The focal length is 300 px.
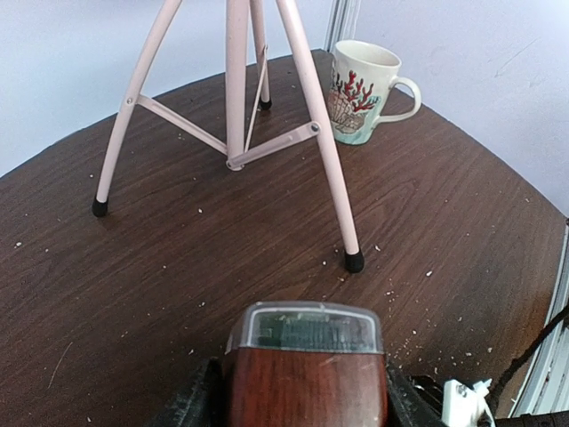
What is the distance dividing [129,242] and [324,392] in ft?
0.986

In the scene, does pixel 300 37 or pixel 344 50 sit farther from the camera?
pixel 344 50

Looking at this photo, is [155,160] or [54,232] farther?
[155,160]

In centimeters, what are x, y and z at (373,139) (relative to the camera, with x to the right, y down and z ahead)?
(13.0, -13.3, 45.6)

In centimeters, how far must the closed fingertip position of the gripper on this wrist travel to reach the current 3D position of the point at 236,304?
18.9

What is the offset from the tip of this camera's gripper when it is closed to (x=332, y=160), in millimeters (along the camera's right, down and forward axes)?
(31, -102, 143)

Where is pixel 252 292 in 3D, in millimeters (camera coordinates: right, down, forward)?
(-39, 67, 282)

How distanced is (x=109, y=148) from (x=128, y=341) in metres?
0.186

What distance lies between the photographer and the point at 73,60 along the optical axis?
1.075ft

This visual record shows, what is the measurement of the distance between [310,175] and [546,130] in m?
0.495

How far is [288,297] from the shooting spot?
28.3 cm

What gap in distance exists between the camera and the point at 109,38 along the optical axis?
349 millimetres

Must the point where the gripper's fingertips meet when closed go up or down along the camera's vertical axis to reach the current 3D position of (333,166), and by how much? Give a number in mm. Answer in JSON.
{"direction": "up", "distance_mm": 98}

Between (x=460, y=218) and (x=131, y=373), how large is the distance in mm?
434

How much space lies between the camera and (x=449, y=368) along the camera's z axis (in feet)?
0.819

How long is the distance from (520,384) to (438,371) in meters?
0.120

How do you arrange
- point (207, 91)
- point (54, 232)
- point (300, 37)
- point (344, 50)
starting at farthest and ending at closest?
point (207, 91) → point (344, 50) → point (54, 232) → point (300, 37)

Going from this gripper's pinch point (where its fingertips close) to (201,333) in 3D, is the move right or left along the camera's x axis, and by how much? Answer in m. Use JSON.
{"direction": "left", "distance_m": 0.084}

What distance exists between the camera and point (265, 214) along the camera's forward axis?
0.340 meters

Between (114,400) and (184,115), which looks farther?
(184,115)

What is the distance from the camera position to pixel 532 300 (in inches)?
12.06

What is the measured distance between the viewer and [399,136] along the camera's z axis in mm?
474

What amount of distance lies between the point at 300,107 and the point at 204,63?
0.216 m

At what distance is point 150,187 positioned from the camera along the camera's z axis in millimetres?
345

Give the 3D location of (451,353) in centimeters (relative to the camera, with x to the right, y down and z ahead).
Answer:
(16.4, 13.6, 26.0)

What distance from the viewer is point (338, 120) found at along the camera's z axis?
0.412 m

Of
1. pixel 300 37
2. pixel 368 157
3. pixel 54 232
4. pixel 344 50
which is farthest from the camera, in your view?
pixel 368 157
